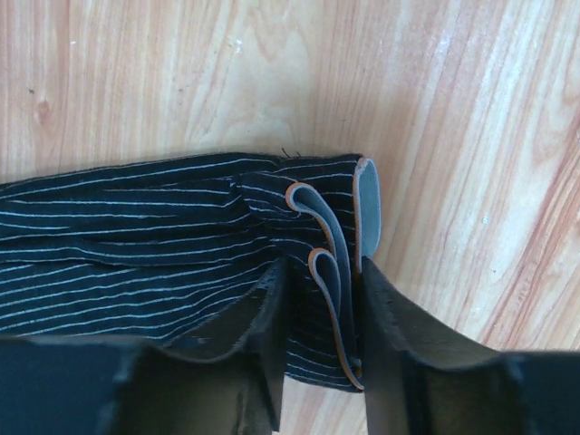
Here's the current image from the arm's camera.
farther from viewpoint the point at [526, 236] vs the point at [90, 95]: The point at [90, 95].
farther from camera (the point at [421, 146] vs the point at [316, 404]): The point at [316, 404].
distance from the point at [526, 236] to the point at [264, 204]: 94 mm.
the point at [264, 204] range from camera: 134 mm.
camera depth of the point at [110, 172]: 161 mm.
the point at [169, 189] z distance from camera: 151 mm.
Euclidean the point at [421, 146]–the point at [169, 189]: 94 mm.
